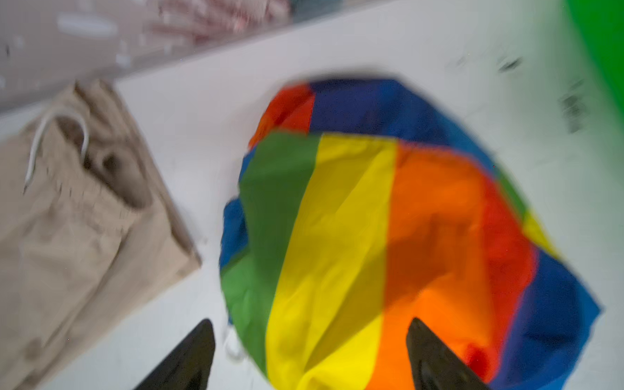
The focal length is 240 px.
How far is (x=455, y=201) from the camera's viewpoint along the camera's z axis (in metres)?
0.181

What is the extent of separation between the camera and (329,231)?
0.170 metres

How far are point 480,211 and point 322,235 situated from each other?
0.395 ft

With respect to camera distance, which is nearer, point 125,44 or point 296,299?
point 296,299

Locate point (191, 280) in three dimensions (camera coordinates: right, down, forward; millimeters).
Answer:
(-159, 105, 308)

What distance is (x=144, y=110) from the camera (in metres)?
0.347

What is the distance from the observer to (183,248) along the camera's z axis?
0.952ft

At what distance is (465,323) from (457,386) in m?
0.095

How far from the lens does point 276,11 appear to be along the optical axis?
36.7 centimetres

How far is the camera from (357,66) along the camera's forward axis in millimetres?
332

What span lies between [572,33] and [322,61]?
330 millimetres

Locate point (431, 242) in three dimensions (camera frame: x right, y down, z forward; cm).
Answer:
(8.3, 3.1, 16.6)

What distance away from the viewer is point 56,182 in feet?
0.922

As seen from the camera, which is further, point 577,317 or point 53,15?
point 53,15

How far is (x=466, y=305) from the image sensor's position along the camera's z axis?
0.143 metres

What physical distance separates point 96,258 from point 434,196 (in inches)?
14.78

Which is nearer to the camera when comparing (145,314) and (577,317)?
(577,317)

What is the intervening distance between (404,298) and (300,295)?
2.48 inches

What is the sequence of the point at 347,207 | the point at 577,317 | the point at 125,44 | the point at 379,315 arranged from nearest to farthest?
the point at 379,315
the point at 347,207
the point at 577,317
the point at 125,44

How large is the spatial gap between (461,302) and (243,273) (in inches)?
5.65

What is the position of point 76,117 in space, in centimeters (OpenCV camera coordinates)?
(-31.0, -9.5, 30.5)

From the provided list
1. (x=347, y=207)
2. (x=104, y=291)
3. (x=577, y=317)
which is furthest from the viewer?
(x=104, y=291)

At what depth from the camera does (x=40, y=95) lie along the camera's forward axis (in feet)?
1.250
